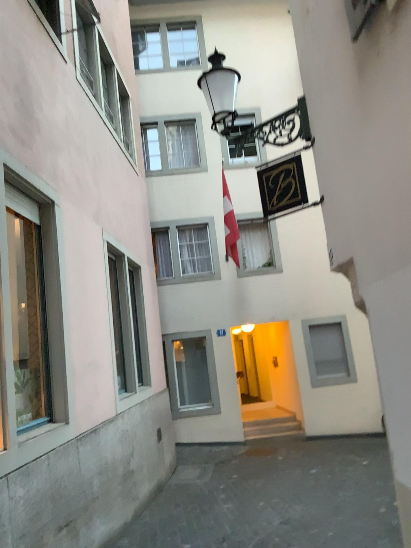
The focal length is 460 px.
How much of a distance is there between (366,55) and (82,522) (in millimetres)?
4247

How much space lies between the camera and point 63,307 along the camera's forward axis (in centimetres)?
433

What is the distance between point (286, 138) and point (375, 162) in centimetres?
188

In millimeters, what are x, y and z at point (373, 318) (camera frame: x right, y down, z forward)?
(1117, 296, 3076)

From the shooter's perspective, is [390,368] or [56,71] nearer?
[390,368]

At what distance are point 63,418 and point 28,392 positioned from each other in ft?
2.06

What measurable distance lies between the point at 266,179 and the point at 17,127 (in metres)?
2.35

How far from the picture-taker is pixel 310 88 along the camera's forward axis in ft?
13.3

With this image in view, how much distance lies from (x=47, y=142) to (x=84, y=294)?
61.5 inches

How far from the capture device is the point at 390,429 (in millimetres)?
2995

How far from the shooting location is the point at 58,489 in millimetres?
3641

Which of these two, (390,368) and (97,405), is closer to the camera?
(390,368)

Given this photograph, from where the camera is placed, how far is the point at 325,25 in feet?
11.7

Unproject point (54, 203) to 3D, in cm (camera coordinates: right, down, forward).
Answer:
(-142, -66, 434)

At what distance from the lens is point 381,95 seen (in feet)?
8.48

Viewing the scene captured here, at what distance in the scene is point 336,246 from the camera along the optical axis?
3656 mm

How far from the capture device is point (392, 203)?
265 cm

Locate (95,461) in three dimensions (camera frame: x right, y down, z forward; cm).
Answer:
(-107, 184, 453)

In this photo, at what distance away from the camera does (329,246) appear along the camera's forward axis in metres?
3.71

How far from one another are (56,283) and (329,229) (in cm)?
250
